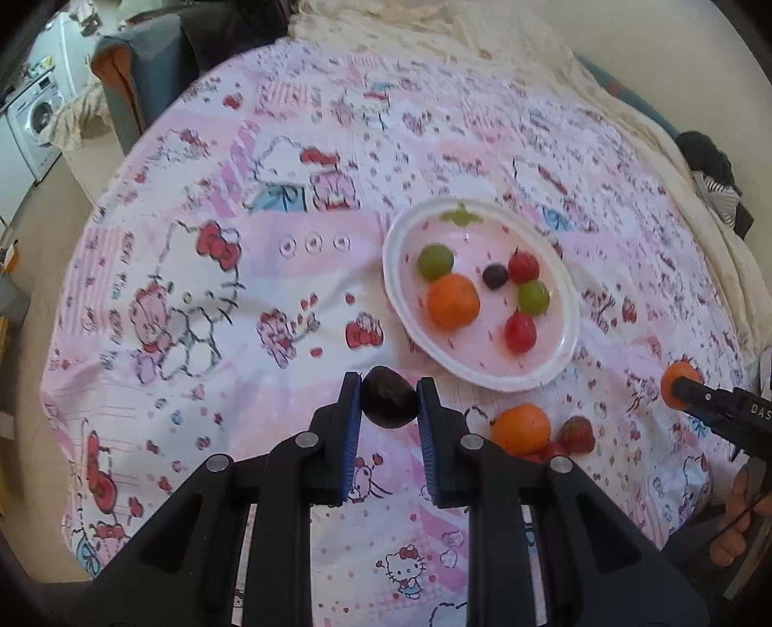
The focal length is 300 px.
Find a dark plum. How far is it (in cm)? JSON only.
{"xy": [388, 404], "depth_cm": 11.0}
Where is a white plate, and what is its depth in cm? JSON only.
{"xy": [564, 360], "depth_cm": 22.2}
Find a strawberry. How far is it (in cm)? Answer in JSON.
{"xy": [576, 434], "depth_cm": 18.7}
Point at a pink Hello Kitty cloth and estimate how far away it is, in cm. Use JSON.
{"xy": [241, 269], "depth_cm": 20.5}
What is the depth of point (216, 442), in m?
0.148
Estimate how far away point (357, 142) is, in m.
0.314
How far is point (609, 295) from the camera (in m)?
0.279
